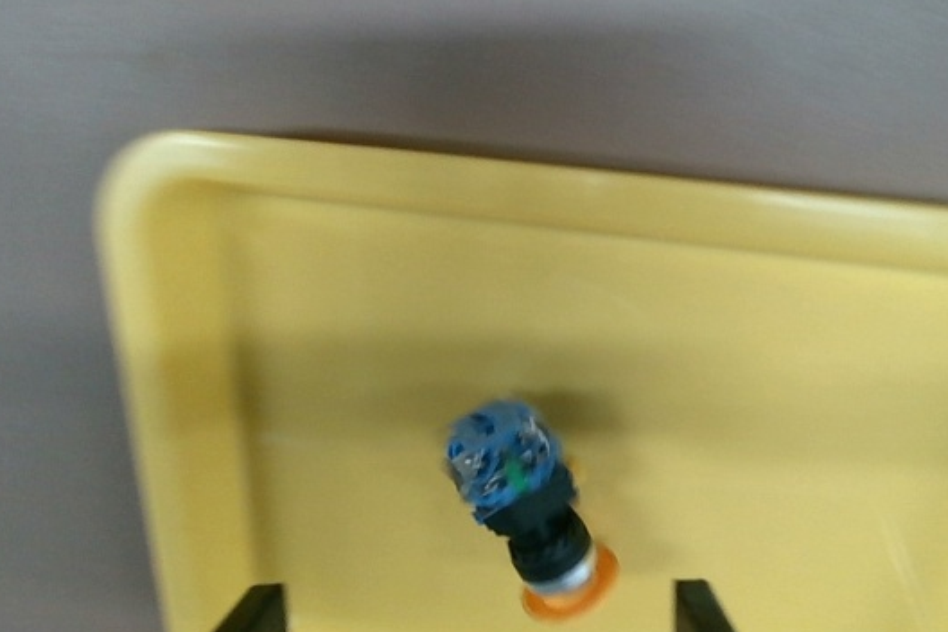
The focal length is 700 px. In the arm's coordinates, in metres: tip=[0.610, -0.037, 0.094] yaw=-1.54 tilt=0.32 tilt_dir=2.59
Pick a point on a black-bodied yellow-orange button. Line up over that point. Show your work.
Black-bodied yellow-orange button: pixel (525, 512)
Where the gripper would land: (526, 456)
Offset right in the picture ≈ 0.001 m
Offset up in the picture ≈ -0.016 m
Picture right, in the arm's axes = (cos(yaw), sin(yaw)) = (cos(-1.54), sin(-1.54)) = (0.031, -1.000)
Picture up, in the arm's axes = (-sin(yaw), cos(yaw)) = (1.000, 0.031)
Move = offset right * picture right + offset up * picture up = 0.001 * (0.031, -1.000) + (-0.016) * (1.000, 0.031) = (-0.016, -0.001) m
Target = tip + move = (0.610, -0.037) + (-0.016, -0.001) = (0.594, -0.038) m
Length of the move = sqrt((-0.016)^2 + (-0.001)^2) = 0.016 m
Lined up to begin with (within 0.02 m)? 0.016 < 0.02, so yes
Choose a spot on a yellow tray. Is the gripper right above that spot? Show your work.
Yellow tray: pixel (808, 377)
Where the gripper would land: (526, 456)
Offset right in the picture ≈ 0.091 m
Offset up in the picture ≈ 0.019 m
Picture right, in the arm's axes = (cos(yaw), sin(yaw)) = (cos(-1.54), sin(-1.54)) = (0.031, -1.000)
Picture up, in the arm's axes = (-sin(yaw), cos(yaw)) = (1.000, 0.031)
Move = offset right * picture right + offset up * picture up = 0.091 * (0.031, -1.000) + 0.019 * (1.000, 0.031) = (0.022, -0.090) m
Target = tip + move = (0.610, -0.037) + (0.022, -0.090) = (0.632, -0.127) m
Length of the move = sqrt(0.022^2 + (-0.090)^2) = 0.093 m
Lined up (within 0.02 m)? 0.093 >= 0.02, so no
